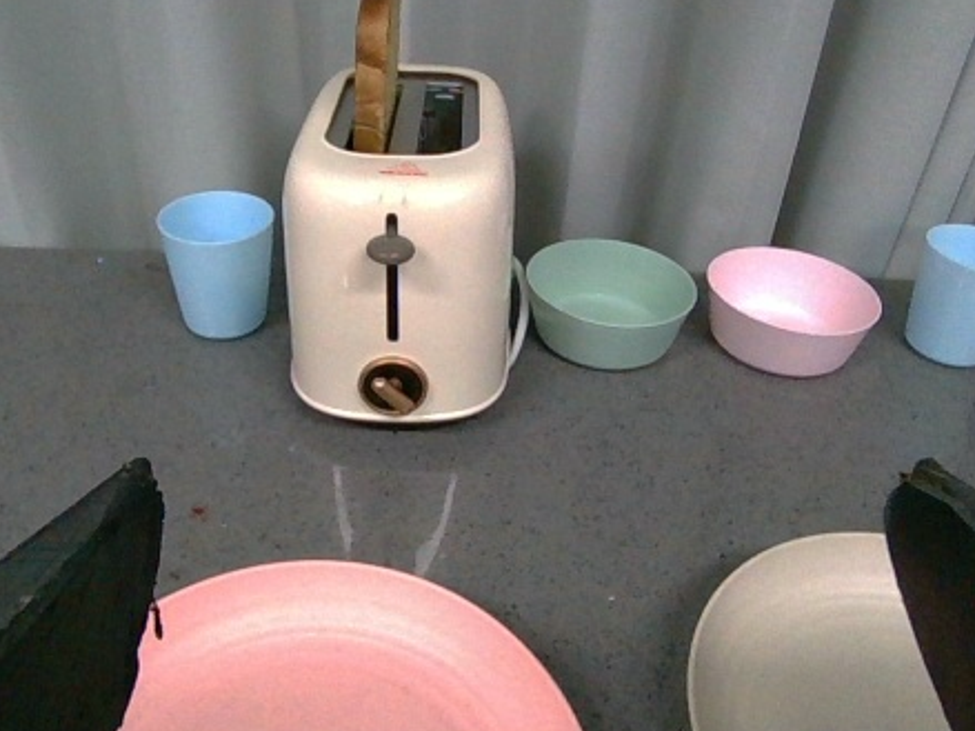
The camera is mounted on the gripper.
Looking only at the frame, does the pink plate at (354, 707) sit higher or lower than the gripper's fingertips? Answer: lower
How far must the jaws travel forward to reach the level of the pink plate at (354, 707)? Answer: 17.1 centimetres
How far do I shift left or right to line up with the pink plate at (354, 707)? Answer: left by 4.8 centimetres
